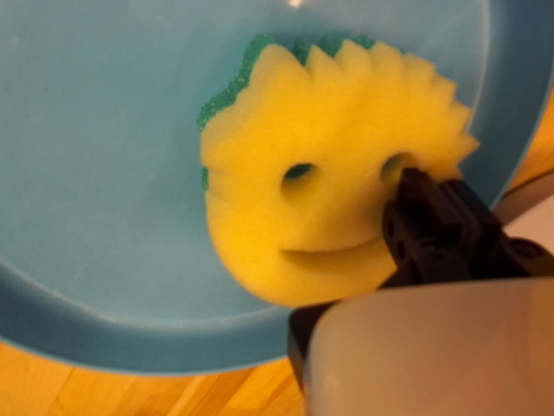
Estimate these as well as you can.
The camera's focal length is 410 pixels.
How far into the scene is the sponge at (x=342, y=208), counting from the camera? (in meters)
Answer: Approximately 0.151 m
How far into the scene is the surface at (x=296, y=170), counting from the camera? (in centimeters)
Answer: Approximately 15.3 cm
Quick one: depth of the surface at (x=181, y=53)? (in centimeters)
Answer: Approximately 13.9 cm
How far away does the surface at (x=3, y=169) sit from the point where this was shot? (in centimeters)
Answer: Approximately 14.2 cm
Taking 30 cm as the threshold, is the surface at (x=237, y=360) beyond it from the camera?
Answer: Nope
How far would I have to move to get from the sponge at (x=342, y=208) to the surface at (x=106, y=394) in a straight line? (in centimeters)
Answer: Approximately 18.3 cm
